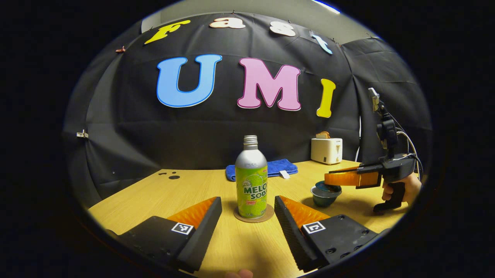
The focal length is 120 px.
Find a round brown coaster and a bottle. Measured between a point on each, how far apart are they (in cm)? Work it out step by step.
Round brown coaster: pixel (268, 212), depth ≈ 22.8 cm
Bottle: pixel (251, 165), depth ≈ 20.4 cm
Gap in the image plane ≈ 14.0 cm
Depth gap = 22.8 - 20.4 = 2.4 cm
Straight-line distance = sqrt(gap in the image plane^2 + depth gap^2) = sqrt(14.0^2 + 2.4^2) = 14.2 cm
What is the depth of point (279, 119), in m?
0.611
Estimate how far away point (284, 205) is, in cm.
11.2
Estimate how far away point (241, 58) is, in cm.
49.9
